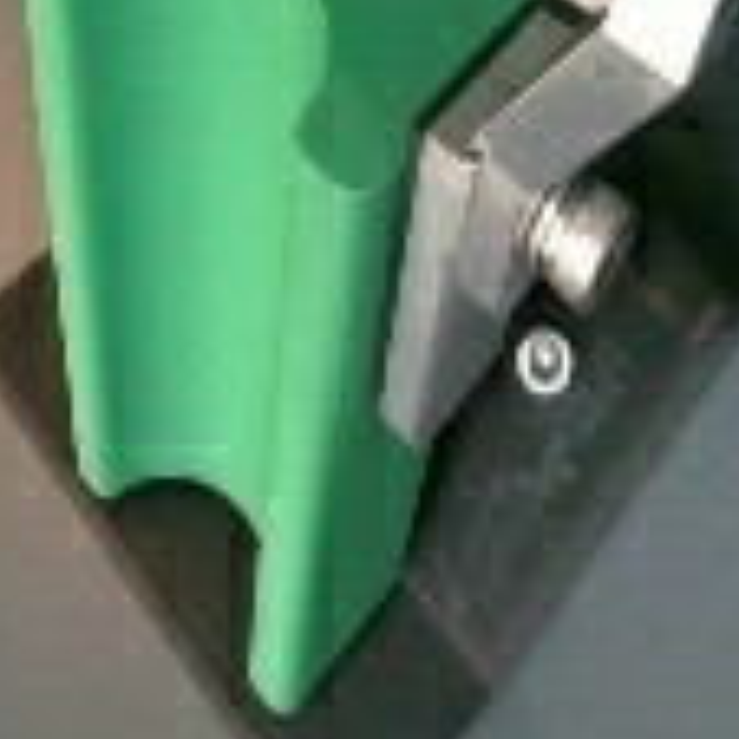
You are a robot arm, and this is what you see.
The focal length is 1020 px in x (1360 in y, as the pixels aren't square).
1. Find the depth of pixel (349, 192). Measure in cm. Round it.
11 cm
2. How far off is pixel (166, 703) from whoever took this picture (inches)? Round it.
10 in
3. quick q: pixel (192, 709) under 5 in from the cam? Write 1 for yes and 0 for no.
0
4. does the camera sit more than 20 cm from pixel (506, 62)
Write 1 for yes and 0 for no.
0
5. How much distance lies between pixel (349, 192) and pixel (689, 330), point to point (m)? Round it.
0.09 m
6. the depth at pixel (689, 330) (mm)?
185 mm
